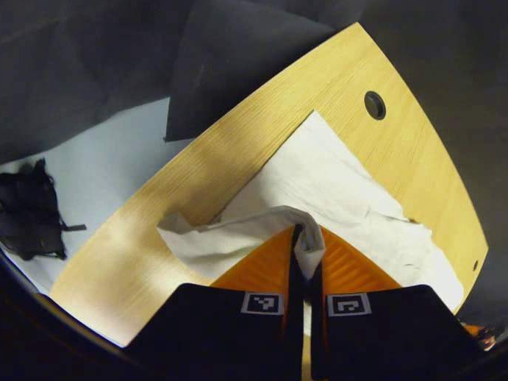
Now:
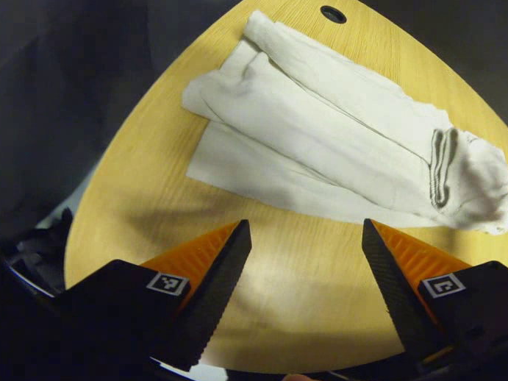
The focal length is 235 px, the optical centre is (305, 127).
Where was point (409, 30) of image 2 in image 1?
[443, 132]
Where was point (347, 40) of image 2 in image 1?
[375, 144]
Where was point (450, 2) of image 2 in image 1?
[498, 122]
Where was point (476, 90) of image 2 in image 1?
[476, 205]
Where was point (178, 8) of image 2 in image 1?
[218, 29]
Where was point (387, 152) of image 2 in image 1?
hidden
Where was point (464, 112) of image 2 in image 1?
[451, 229]
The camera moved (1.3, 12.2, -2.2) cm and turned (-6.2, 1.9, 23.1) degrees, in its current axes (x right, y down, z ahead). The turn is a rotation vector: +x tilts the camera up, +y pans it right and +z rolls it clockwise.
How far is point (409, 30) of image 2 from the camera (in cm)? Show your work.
Same point in image 1: (443, 132)
Lens distortion: too large to triangulate
Depth by eye ≈ 53.7 cm
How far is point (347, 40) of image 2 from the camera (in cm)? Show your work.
Same point in image 1: (375, 144)
Lens distortion: too large to triangulate
Depth by eye ≈ 40.8 cm
